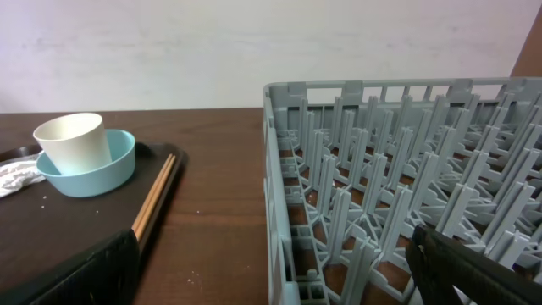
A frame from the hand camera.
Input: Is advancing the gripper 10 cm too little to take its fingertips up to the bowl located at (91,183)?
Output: Yes
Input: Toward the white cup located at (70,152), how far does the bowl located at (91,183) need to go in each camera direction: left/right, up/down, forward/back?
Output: Left 1.3 cm; up 4.0 cm; back 1.8 cm
